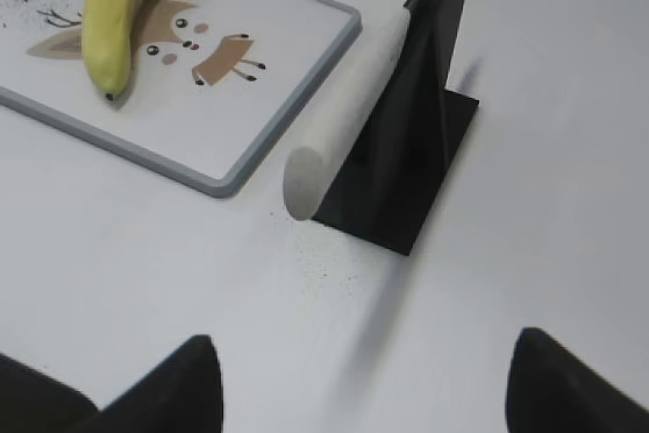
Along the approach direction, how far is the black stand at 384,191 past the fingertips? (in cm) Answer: 25.1 cm from the fingertips.
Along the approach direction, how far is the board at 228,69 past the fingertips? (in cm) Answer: 37.7 cm from the fingertips.
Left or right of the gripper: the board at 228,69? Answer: Left.
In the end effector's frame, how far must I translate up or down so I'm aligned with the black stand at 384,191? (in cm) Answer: Shift 3.9 cm down.
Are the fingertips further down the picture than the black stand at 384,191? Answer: Yes.
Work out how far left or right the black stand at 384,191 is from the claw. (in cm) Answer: I'd say 1.5 cm right.
